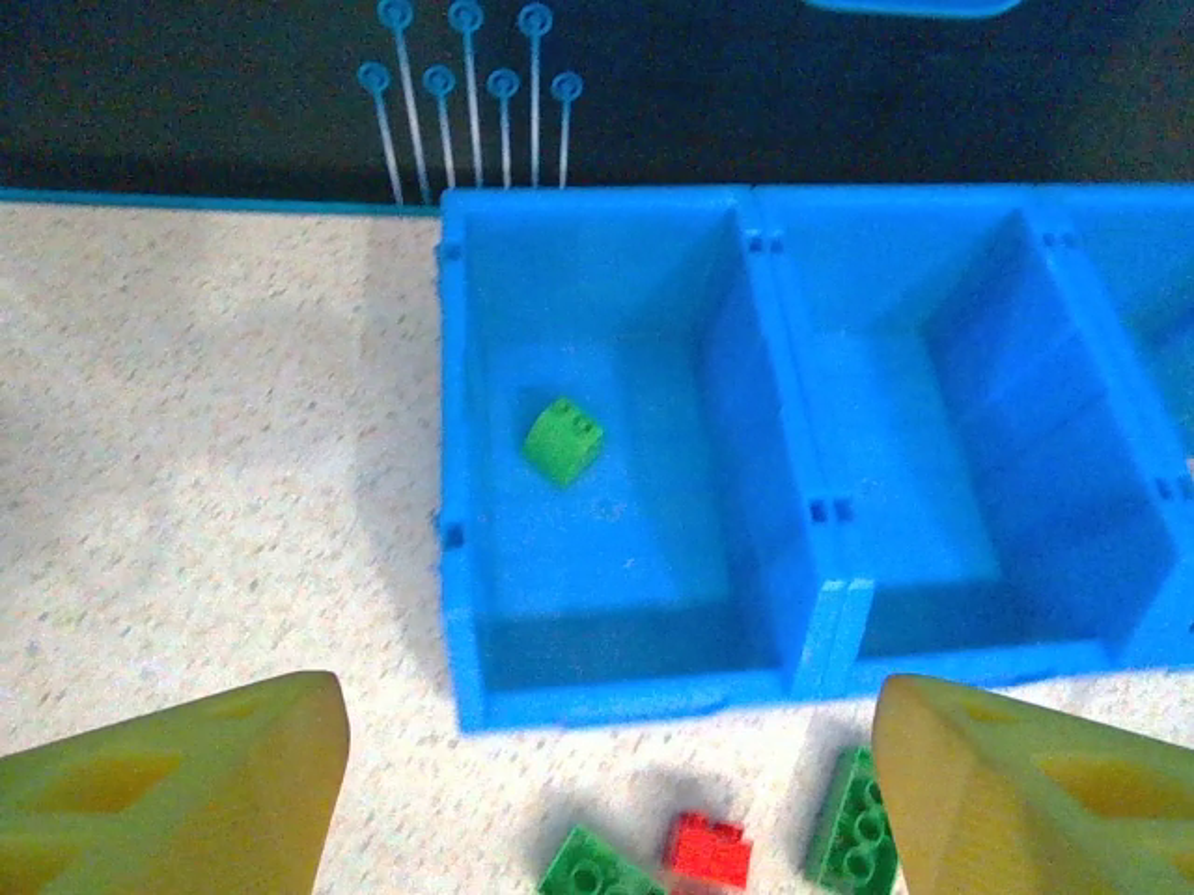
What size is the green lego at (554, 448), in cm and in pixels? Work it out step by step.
Physical span ≈ 4.0 cm
Endpoints: (536, 467), (586, 417)
Span in the image = √((586 - 536)² + (467 - 417)²) = 71 px
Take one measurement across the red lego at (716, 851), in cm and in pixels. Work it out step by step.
Physical span ≈ 3.5 cm
Endpoints: (668, 839), (749, 860)
Span in the image = √((749 - 668)² + (860 - 839)²) = 84 px
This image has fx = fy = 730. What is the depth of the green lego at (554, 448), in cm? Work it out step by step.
Distance from the camera = focal length × physical span / span in the image = 730 × 4.0 / 71 = 41.1 cm
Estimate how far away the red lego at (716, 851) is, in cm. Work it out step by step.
Distance from the camera = focal length × physical span / span in the image = 730 × 3.5 / 84 = 30.4 cm
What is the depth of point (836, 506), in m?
0.289
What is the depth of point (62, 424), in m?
0.397
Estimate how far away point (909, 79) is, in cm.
42.1
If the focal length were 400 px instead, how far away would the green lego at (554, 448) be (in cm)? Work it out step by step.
Distance from the camera = focal length × physical span / span in the image = 400 × 4.0 / 71 = 22.5 cm
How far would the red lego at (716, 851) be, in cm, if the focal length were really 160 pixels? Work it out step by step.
Distance from the camera = focal length × physical span / span in the image = 160 × 3.5 / 84 = 6.7 cm
